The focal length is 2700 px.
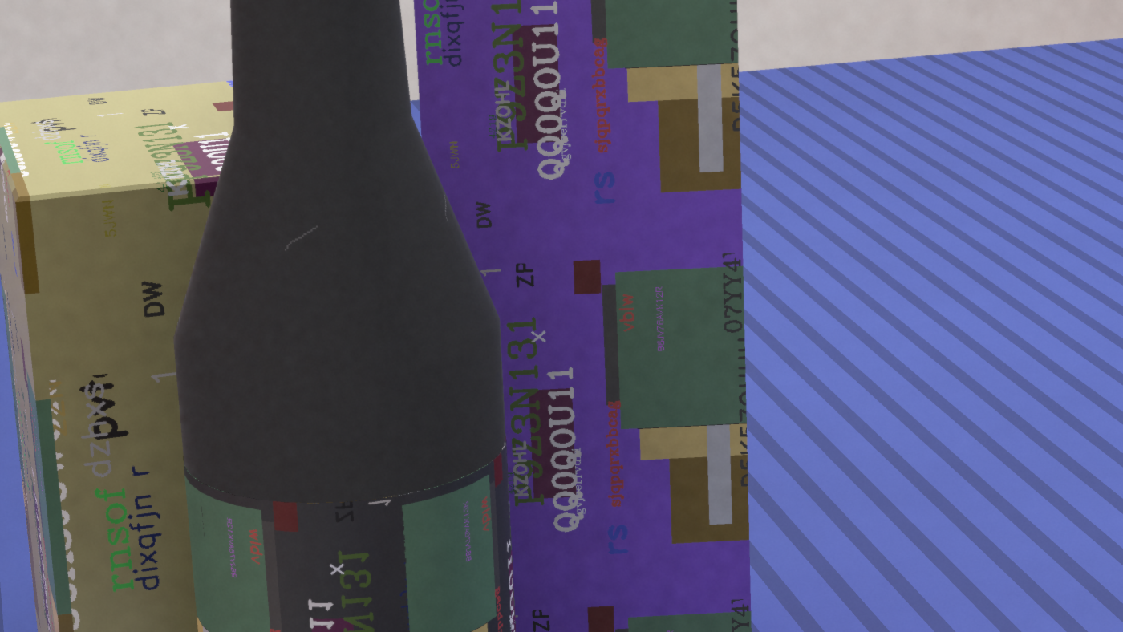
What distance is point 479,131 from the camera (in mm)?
529

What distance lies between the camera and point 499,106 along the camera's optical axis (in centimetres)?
52.8

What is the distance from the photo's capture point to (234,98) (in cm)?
48.0

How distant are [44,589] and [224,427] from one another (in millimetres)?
116

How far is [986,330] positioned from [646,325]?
420mm

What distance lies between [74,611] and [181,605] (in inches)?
0.84

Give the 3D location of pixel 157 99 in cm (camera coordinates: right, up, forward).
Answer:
(-8.9, 4.8, 59.2)

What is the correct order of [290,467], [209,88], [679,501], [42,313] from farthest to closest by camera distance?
[209,88] > [679,501] > [42,313] > [290,467]

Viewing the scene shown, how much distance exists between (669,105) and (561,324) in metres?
0.049

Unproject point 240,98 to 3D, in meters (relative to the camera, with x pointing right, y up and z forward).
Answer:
(-0.057, 0.038, 0.476)

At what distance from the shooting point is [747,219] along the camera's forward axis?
1.100m

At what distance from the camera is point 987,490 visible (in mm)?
791

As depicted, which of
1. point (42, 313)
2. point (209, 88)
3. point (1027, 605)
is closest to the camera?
point (42, 313)

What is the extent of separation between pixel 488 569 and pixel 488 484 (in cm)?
1.6

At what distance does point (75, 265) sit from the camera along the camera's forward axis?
1.693 ft

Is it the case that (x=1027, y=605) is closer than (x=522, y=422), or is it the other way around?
(x=522, y=422)

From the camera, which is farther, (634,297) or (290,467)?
(634,297)

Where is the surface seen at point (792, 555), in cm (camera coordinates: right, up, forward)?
(6.4, -6.6, 74.9)

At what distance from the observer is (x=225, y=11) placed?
296.5 cm

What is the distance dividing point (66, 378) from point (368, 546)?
81 millimetres

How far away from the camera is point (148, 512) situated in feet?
1.750

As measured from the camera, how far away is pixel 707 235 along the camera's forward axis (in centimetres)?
53.7
